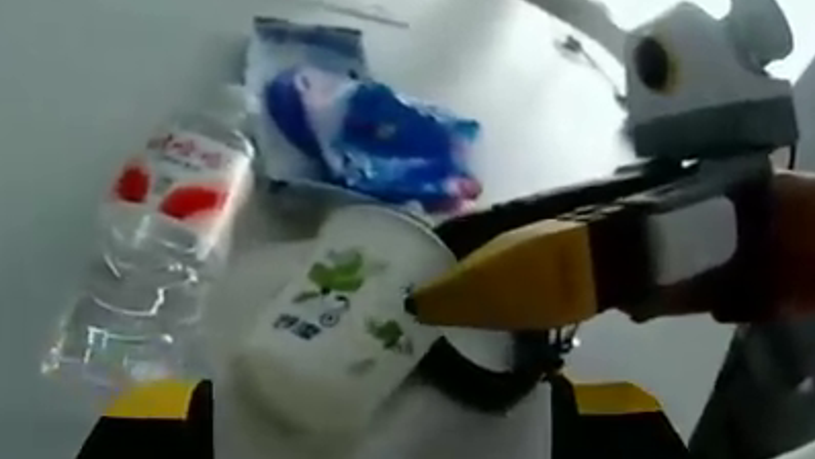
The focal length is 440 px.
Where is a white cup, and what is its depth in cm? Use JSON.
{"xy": [324, 335], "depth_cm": 13.8}
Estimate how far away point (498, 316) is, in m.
0.12
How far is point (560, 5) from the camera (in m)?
2.18
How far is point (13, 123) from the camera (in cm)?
18.3
